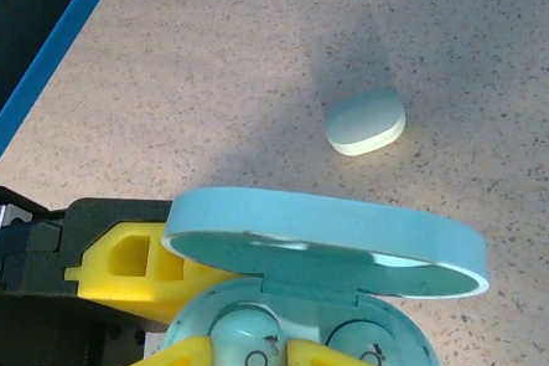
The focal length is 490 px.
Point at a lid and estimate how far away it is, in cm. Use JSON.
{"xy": [305, 240], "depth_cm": 7.5}
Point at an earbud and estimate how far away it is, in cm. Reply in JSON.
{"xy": [249, 343], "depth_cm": 8.6}
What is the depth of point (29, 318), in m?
0.13
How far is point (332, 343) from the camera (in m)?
0.10
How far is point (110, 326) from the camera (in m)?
0.15
